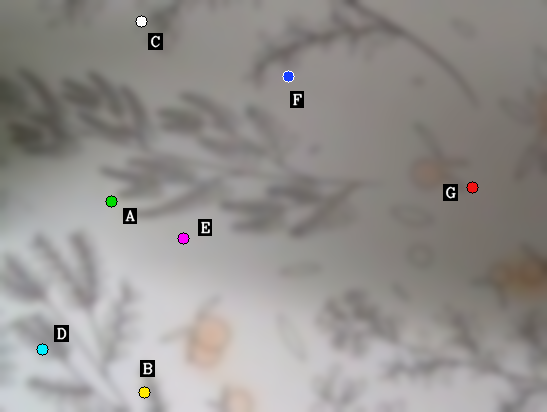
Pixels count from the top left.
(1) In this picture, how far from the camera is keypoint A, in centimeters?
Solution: ~20.3 centimetres
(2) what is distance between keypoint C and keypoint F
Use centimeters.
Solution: ~4.3 centimetres
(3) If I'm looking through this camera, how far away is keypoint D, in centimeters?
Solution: ~20.4 centimetres
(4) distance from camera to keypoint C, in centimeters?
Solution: ~20.2 centimetres
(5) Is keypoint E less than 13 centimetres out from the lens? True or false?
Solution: false
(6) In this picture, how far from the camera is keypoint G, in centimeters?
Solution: ~20.1 centimetres
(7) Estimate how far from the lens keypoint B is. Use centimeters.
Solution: ~20.4 centimetres
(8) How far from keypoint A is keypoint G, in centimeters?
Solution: ~9.9 centimetres
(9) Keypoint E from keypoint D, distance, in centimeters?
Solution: ~4.9 centimetres
